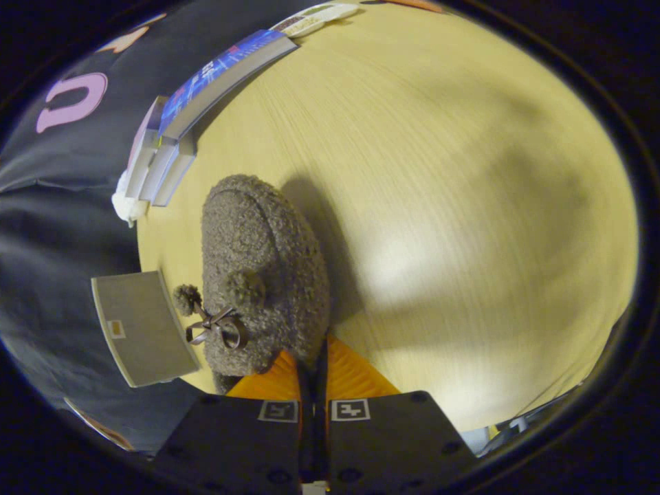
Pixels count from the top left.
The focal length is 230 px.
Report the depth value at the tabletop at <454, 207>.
125 mm.
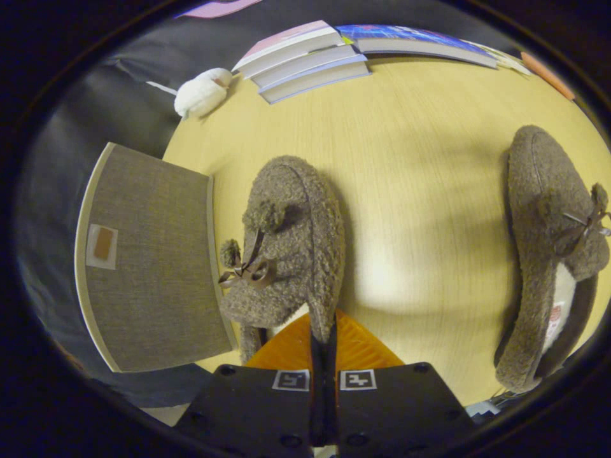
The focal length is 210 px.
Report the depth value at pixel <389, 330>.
141 mm.
